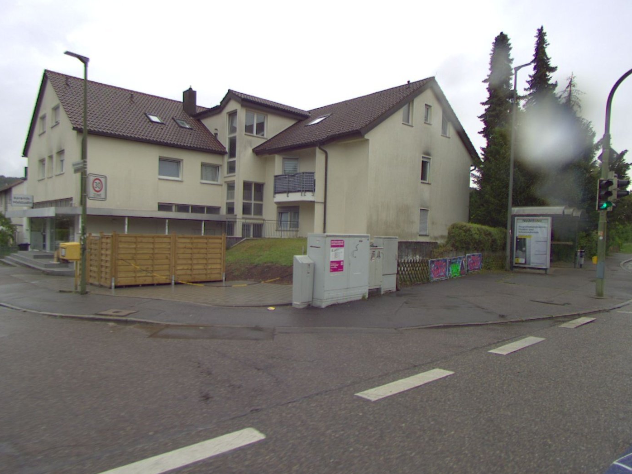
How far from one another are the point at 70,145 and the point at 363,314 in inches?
734

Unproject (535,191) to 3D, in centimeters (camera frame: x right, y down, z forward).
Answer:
(1100, -220, 2417)

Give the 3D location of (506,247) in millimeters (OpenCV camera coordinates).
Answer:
(8558, 487, 21466)

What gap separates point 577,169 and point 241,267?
55.6ft

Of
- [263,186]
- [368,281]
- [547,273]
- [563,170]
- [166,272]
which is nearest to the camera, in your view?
[368,281]

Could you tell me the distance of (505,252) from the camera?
68.4 ft

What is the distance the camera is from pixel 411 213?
78.7ft

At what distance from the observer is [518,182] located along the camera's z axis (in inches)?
951

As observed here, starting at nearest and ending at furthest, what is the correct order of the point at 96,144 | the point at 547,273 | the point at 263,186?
1. the point at 547,273
2. the point at 96,144
3. the point at 263,186

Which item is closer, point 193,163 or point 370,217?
point 370,217

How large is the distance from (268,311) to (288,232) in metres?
16.1

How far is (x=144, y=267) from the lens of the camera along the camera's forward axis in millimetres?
12895

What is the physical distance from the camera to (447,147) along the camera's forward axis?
26.3 metres

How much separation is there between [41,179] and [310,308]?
75.4 ft

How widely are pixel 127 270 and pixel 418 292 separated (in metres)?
8.13

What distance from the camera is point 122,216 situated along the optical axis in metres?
22.3

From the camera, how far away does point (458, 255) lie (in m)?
16.6

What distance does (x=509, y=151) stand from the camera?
78.7 feet

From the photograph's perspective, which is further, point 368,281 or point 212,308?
point 368,281

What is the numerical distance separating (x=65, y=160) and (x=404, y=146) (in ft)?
56.4

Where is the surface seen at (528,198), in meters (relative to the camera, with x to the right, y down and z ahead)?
(10.75, -1.88, 24.41)

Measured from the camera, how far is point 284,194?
2353 centimetres

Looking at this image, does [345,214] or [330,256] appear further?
[345,214]
